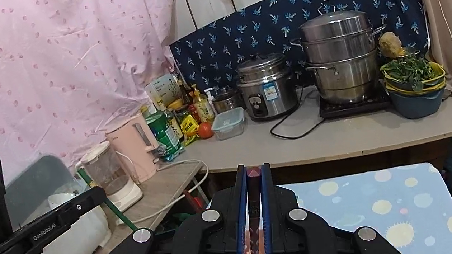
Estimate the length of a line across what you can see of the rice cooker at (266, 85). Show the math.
Actual size ≈ 23.0 cm
Opposite edges: (242, 93), (292, 78)
Apparent size = √((292 - 242)² + (93 - 78)²) = 52 px
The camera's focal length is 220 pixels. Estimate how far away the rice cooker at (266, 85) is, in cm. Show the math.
Distance = focal length × actual size / apparent size = 220 × 23.0 / 52 = 97.3 cm
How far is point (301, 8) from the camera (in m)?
0.980
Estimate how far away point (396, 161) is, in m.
0.680
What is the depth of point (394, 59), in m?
0.746
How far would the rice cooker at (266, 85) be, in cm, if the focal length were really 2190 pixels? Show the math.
Distance = focal length × actual size / apparent size = 2190 × 23.0 / 52 = 968.7 cm
